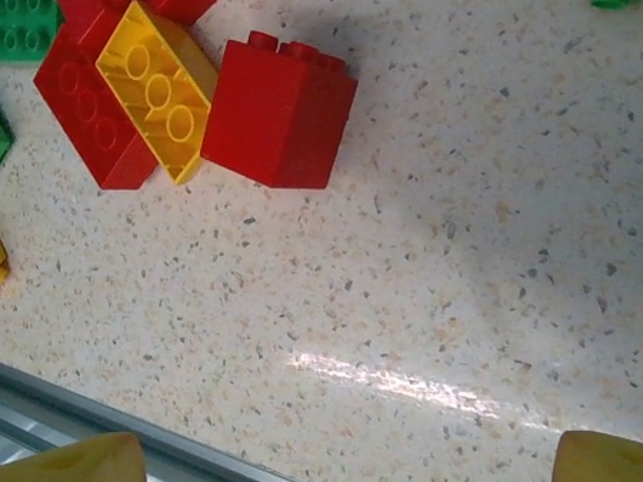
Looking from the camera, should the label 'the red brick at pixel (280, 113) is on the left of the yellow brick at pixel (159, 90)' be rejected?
yes

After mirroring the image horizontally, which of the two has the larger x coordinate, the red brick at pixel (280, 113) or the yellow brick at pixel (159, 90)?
the yellow brick

